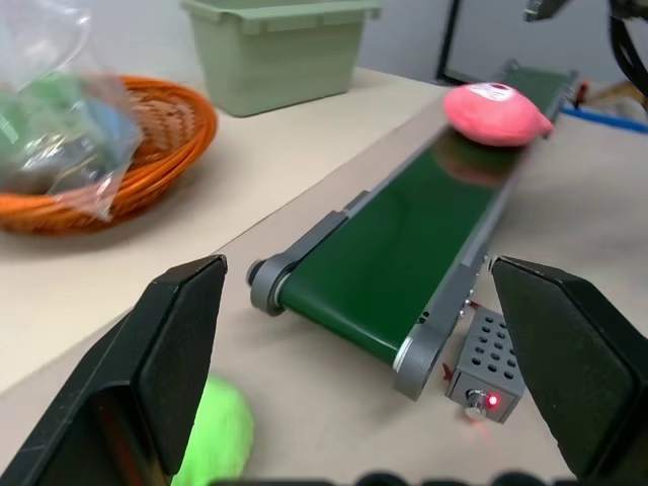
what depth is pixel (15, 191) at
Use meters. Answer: 0.301 m from the camera.
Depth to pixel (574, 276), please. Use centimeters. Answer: Around 8.0 cm.
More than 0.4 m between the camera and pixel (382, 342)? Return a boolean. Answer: false
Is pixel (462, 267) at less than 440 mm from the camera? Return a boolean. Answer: true
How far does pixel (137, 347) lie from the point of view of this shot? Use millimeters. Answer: It's about 62 mm away.
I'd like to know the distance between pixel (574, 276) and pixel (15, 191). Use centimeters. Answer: It comes to 36.4 cm.
